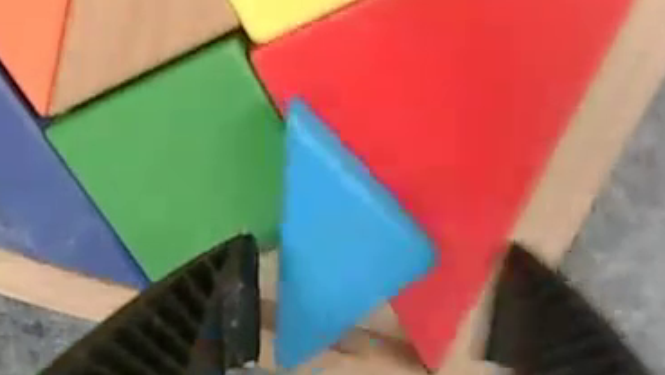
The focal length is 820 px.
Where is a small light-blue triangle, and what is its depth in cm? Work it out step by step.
Position in the image: (339, 228)
Endpoints: (282, 233), (429, 240)
Size in pixels = √((429 - 282)² + (240 - 233)²) = 147 px
Actual size ≈ 2.5 cm
Depth = focal length · actual size / size in pixels = 820 · 2.5 / 147 = 13.9 cm
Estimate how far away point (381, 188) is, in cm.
13.7
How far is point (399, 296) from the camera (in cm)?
15.1
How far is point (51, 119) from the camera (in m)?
0.140
